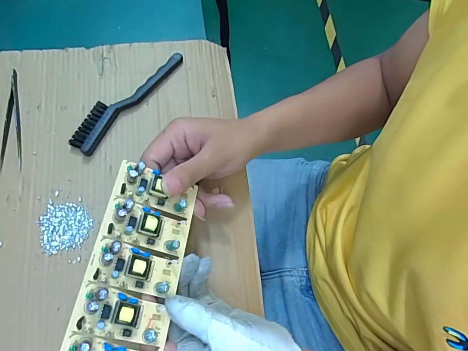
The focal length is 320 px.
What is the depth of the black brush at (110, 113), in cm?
38.1
